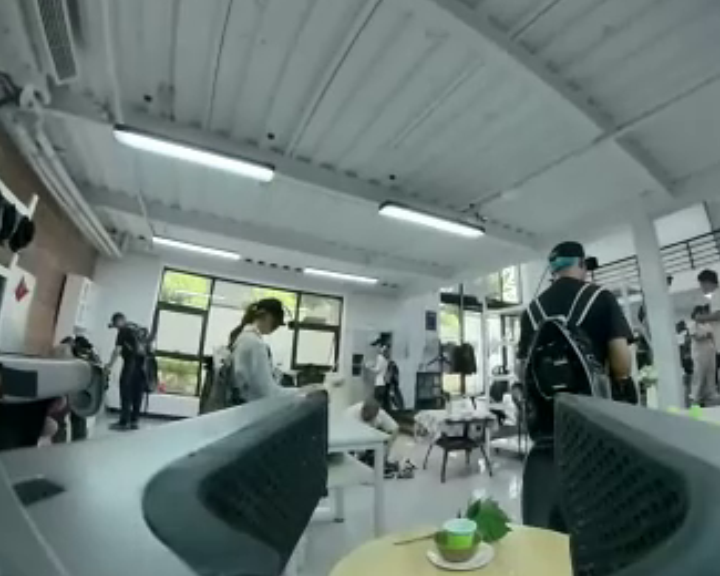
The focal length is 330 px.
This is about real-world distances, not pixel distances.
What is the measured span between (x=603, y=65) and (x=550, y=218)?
2.320 m

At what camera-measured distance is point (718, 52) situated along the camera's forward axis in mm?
965

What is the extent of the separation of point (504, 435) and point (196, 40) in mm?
5122

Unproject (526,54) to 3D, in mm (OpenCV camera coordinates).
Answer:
(888, -1309, 1428)

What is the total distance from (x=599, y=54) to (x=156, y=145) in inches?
117.49

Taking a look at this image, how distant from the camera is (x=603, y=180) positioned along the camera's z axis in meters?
2.586

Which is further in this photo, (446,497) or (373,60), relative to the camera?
(446,497)

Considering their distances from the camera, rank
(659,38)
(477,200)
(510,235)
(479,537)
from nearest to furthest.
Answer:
(479,537) → (659,38) → (477,200) → (510,235)

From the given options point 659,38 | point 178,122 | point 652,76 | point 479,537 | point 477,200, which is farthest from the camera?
point 477,200

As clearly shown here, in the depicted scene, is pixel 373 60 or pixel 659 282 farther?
pixel 659 282

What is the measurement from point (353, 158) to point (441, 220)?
101.4cm

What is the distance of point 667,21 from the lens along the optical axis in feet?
3.151

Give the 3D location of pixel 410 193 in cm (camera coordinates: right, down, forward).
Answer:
(50.3, -96.0, 328.8)

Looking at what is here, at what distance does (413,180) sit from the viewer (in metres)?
3.052

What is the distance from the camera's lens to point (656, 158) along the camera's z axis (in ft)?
6.874

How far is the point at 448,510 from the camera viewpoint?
241.6 cm

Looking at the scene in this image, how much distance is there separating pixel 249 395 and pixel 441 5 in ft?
7.551

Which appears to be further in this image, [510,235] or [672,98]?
[510,235]

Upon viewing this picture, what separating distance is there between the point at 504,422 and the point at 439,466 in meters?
1.277

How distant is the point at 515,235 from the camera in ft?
12.813

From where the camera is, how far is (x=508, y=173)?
8.936ft

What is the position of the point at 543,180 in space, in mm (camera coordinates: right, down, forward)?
(1747, -1016, 2761)

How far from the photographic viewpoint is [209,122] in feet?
8.114
